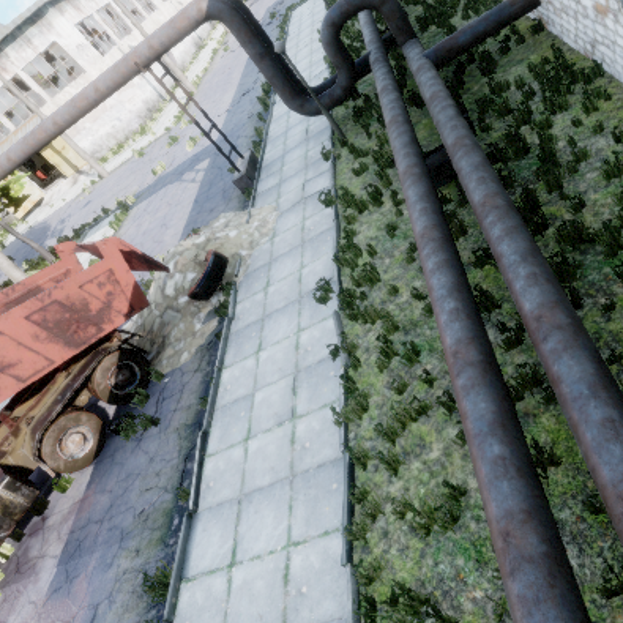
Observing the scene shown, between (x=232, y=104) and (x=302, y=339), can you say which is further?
(x=232, y=104)

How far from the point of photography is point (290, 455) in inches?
334

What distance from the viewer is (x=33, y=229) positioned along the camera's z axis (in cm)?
3672

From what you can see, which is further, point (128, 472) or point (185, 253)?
point (185, 253)

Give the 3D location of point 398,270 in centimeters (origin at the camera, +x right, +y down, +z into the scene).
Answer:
(169, -84, 960)

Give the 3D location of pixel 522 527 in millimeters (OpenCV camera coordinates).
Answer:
(1817, 1803, 4491)

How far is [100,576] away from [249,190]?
10908 mm

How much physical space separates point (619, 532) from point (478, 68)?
37.1 ft

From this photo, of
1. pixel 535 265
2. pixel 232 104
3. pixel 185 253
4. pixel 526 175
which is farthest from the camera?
pixel 232 104

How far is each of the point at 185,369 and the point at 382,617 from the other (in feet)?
25.0

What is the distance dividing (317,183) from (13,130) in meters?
34.9

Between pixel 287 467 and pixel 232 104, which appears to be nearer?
pixel 287 467

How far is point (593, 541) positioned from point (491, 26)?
37.1ft

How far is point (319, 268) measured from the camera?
11.2 metres

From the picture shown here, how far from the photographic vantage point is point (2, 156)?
16.4 m

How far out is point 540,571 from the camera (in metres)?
4.24

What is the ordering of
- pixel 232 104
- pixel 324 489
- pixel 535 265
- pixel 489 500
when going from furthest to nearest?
pixel 232 104
pixel 324 489
pixel 535 265
pixel 489 500

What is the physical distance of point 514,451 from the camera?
16.3 ft

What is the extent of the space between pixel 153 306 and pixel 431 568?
10256 mm

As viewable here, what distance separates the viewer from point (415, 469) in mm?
6942

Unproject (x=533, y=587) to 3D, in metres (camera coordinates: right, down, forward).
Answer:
(1.76, 2.13, 4.20)

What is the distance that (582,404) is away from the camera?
15.5 feet

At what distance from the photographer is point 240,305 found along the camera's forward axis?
12.4m
